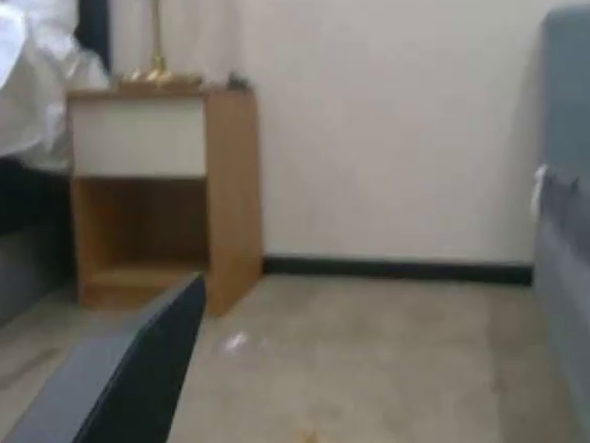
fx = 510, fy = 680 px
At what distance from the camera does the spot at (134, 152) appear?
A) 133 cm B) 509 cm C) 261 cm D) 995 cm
A

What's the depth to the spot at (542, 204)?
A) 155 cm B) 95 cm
B

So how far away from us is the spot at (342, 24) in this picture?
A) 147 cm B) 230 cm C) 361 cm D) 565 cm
A

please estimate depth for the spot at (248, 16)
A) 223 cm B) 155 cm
B

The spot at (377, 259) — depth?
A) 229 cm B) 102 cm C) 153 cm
C

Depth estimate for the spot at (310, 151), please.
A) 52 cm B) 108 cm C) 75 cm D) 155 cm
D

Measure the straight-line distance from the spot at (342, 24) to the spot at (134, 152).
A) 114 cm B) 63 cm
B

